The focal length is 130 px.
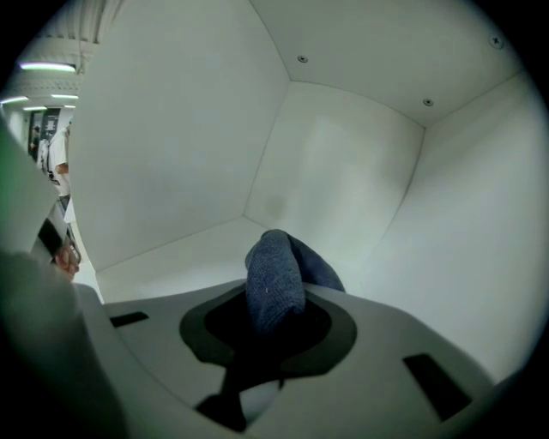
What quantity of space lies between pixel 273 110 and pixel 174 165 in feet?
0.594

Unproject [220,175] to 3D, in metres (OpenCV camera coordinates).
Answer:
(-0.070, -0.057, 0.162)

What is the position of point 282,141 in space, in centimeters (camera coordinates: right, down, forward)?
(1.5, -13.2, 20.6)

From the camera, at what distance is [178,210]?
127 millimetres

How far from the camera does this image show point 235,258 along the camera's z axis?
0.531 feet

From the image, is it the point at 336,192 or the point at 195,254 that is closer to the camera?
the point at 195,254

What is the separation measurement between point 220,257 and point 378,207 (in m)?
0.244

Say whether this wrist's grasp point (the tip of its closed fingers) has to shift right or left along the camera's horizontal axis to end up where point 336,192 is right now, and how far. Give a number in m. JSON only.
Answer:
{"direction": "right", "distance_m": 0.108}

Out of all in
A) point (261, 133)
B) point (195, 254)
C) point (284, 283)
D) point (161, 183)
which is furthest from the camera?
point (261, 133)

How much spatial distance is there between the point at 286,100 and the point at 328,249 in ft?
0.912

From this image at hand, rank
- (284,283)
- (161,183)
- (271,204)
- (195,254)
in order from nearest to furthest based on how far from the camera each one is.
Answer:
(284,283)
(161,183)
(195,254)
(271,204)

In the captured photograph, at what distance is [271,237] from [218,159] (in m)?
0.116

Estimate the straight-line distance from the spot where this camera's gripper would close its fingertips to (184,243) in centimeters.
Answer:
11.6

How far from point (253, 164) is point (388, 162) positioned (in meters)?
0.221

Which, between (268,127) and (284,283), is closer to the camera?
(284,283)

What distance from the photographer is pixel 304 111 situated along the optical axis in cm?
18.0

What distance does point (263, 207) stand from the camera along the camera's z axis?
0.246 metres

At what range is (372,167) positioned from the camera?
16.4cm

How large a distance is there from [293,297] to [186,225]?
0.150m

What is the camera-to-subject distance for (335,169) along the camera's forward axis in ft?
0.612

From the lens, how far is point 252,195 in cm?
24.9

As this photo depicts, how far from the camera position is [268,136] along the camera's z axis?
0.690 feet

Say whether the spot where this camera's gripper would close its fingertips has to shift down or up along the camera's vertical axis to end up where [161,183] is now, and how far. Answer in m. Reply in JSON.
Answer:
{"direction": "up", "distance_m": 0.084}

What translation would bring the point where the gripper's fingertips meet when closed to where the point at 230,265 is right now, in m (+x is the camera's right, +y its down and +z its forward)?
(-0.046, 0.005, 0.042)

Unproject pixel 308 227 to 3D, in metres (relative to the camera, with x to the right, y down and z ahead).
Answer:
(0.061, 0.017, 0.223)

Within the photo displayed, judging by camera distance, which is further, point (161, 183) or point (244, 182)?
point (244, 182)

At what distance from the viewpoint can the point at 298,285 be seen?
0.246 feet
